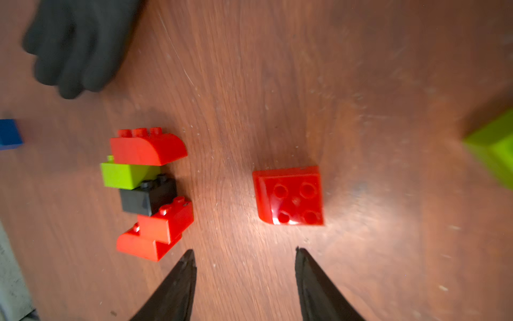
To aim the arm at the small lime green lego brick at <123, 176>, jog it 9.9 cm to the left and 1.2 cm up.
